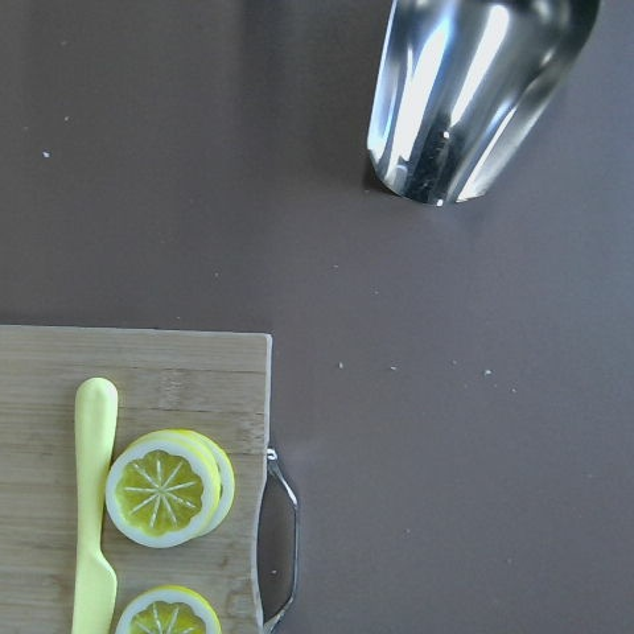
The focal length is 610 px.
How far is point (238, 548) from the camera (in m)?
0.33
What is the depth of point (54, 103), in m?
0.35
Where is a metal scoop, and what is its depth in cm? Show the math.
Position in the image: (472, 69)
Edge pixels: (377, 78), (544, 107)
Size in the image = √((544 − 377)² + (107 − 78)²) = 169 px
True size ≈ 8.5 cm
Distance = focal length × true size / size in the image = 610 × 8.5 / 169 = 30.7 cm
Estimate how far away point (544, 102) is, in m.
0.31
